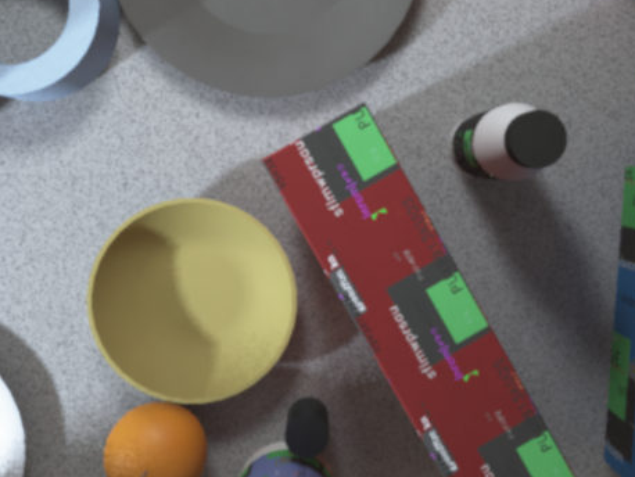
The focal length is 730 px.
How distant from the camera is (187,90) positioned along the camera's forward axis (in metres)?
0.50

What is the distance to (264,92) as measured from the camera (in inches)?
19.02

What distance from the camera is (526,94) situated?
1.647 feet

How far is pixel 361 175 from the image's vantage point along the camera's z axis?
1.021ft

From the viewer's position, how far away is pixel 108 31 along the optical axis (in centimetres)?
47.7

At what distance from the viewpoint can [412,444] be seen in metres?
0.53

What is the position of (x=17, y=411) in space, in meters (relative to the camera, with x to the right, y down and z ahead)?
(-0.200, 0.115, 0.509)

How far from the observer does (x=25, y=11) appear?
49.8 centimetres

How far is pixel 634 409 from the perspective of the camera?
1.571 ft

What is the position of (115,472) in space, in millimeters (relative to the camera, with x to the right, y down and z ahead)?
(-125, 145, 472)

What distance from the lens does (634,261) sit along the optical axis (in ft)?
1.60
